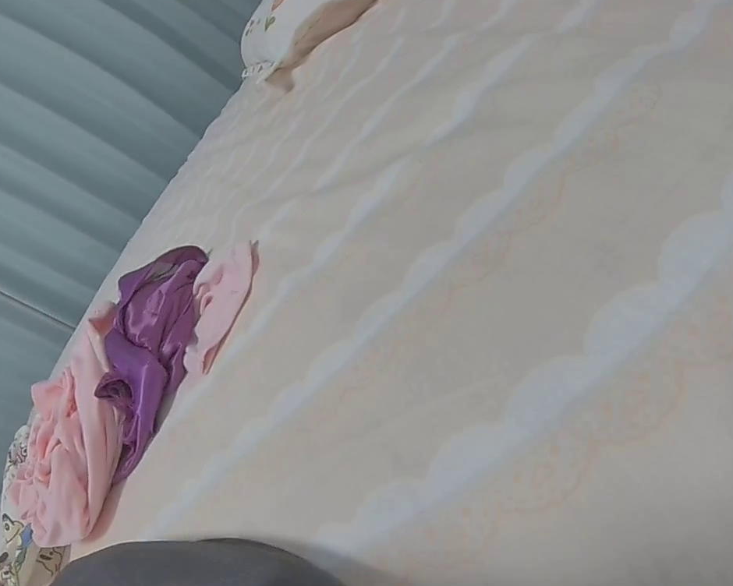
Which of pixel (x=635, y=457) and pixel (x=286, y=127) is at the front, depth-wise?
pixel (x=635, y=457)
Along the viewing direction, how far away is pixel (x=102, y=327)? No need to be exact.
0.31 m
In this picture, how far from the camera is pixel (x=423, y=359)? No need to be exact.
0.14 m
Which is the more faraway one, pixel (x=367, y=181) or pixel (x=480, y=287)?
pixel (x=367, y=181)
